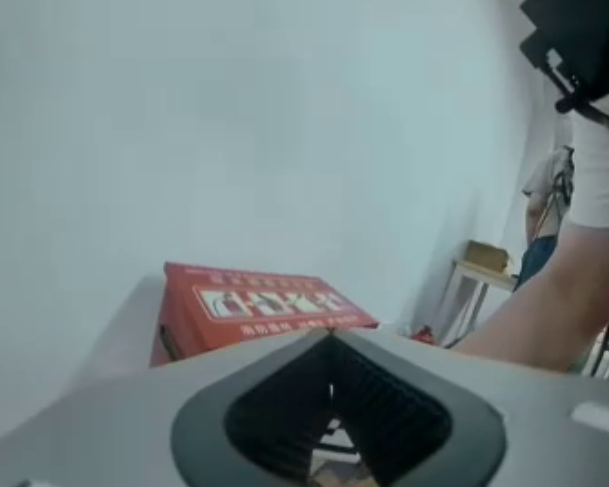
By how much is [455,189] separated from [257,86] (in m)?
0.96

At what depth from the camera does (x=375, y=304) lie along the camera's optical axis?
0.87m

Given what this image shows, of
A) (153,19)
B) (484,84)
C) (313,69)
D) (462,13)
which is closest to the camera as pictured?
(153,19)

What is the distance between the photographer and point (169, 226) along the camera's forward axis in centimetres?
42.2

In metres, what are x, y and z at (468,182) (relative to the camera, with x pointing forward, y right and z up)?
(1.114, 0.758, 0.271)

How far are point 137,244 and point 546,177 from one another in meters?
1.33

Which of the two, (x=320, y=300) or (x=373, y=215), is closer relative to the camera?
(x=320, y=300)

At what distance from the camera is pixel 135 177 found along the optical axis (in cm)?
36.8

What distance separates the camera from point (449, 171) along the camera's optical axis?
37.75 inches

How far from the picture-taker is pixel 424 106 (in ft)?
2.35

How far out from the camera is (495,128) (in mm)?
1199

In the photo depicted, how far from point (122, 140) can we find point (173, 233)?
0.16m

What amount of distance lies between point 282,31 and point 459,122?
81.4 centimetres

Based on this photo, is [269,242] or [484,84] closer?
[269,242]

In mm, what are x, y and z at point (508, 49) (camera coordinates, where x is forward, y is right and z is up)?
(1051, 1131, 1074)

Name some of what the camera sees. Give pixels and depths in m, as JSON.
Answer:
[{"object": "box", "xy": [257, 304], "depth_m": 0.403}]

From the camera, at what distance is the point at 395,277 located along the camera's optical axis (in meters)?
0.90

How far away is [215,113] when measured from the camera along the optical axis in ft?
1.33
